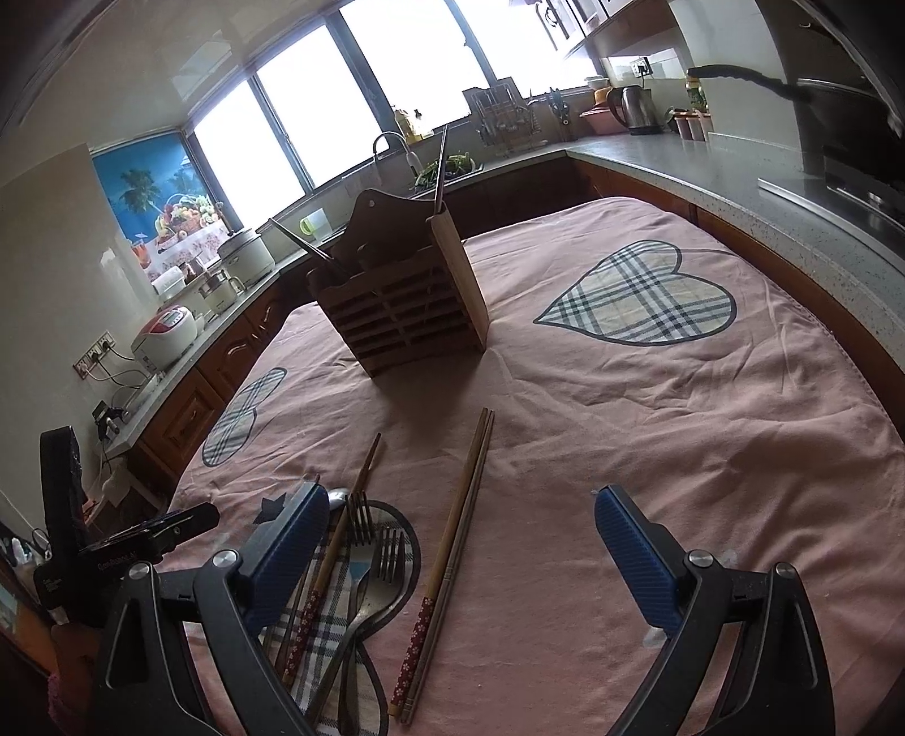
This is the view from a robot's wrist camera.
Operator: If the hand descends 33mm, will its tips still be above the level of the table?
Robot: yes
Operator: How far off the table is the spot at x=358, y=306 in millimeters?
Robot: roughly 87mm
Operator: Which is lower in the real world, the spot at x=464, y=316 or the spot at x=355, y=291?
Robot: the spot at x=464, y=316
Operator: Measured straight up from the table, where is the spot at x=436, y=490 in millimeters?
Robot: roughly 0mm
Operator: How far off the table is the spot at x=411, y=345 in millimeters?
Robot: roughly 26mm
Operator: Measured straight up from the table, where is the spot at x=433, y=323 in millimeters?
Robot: roughly 42mm
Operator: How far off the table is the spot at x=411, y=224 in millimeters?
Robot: roughly 129mm
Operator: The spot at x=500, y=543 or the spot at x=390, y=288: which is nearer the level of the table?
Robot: the spot at x=500, y=543
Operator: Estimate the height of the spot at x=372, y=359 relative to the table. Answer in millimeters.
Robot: roughly 24mm
